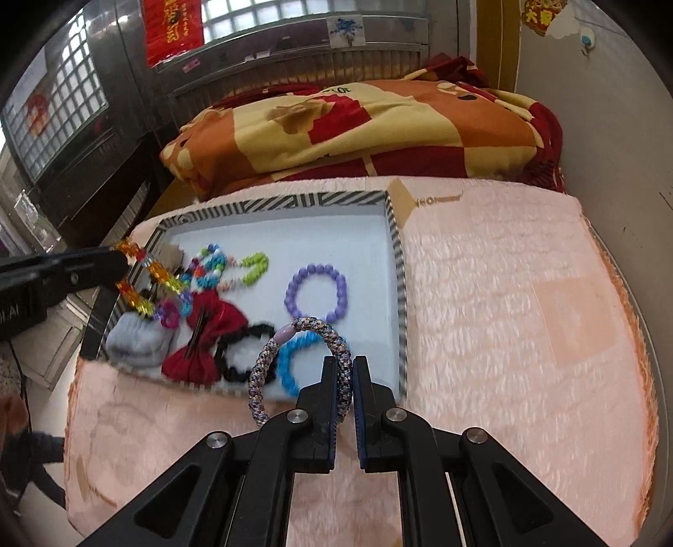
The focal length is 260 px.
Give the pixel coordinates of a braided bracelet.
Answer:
(294, 361)

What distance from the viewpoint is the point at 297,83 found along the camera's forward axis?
43.9 centimetres

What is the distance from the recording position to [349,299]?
9.43 inches

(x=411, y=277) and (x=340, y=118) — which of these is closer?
(x=411, y=277)

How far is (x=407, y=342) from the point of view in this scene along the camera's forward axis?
0.569 ft

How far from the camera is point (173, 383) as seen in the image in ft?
0.682

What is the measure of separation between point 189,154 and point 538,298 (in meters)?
0.480

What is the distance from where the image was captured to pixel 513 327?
20.8 centimetres

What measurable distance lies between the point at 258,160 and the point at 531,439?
440 mm

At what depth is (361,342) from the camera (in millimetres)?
215

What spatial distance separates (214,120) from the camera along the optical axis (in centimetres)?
33.3

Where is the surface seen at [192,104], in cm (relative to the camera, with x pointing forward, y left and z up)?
(43.0, 36.4, 48.0)

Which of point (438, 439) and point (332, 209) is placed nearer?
point (438, 439)

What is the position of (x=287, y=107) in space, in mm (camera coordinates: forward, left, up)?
(324, 81, 300)

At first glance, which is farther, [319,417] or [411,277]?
[411,277]

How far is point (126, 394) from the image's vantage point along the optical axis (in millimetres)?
203

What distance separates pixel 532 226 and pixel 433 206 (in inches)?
5.69

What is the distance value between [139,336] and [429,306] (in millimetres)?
292
